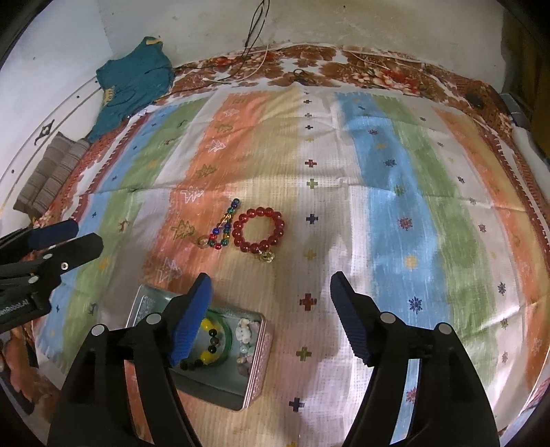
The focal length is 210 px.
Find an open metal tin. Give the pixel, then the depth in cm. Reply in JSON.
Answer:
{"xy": [252, 378], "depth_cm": 13.3}

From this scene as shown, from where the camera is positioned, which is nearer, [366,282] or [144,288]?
[144,288]

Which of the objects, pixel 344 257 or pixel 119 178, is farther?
pixel 119 178

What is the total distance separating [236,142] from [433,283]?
1.365ft

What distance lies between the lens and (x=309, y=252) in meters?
0.255

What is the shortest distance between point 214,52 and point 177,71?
0.632 ft

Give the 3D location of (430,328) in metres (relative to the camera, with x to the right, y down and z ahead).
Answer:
(0.189, 0.125, 0.181)

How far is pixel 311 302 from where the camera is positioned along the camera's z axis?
0.717 ft

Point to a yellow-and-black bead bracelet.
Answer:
(206, 344)

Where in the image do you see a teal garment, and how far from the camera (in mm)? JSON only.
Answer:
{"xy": [134, 82], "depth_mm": 613}

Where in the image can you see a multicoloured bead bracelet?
(224, 228)

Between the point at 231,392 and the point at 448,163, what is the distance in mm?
542

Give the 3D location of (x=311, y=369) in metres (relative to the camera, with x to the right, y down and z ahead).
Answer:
(0.037, 0.143, 0.173)

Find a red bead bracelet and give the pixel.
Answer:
(258, 229)

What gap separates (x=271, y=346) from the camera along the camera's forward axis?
19.9 cm

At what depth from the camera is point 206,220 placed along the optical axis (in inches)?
12.03

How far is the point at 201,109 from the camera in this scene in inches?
19.80

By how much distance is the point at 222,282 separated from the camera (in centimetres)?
25.1

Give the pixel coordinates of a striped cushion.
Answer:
(47, 175)

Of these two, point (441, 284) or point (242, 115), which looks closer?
point (441, 284)

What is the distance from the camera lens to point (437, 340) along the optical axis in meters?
0.057

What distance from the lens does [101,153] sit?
501 mm

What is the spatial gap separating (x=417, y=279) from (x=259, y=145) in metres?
0.345
